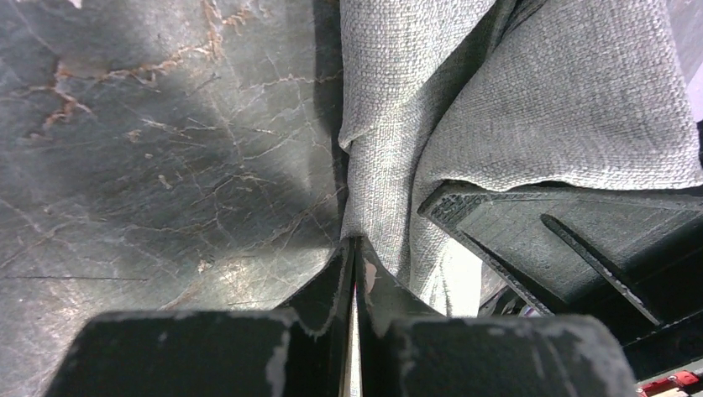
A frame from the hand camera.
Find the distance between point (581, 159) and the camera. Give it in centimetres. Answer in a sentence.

In this image, the depth of point (581, 159) is roughly 9.2 cm.

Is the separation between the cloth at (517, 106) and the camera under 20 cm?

Yes.

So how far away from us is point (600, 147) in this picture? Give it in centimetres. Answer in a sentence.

The depth of point (600, 147) is 9.2 cm.

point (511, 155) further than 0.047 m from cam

Yes.

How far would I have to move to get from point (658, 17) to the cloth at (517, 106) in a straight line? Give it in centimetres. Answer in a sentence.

From point (658, 17) to the cloth at (517, 106) it is 3.6 cm.

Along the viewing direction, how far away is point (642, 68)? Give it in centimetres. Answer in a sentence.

The z-distance from the camera to point (642, 68) is 8.8 cm.

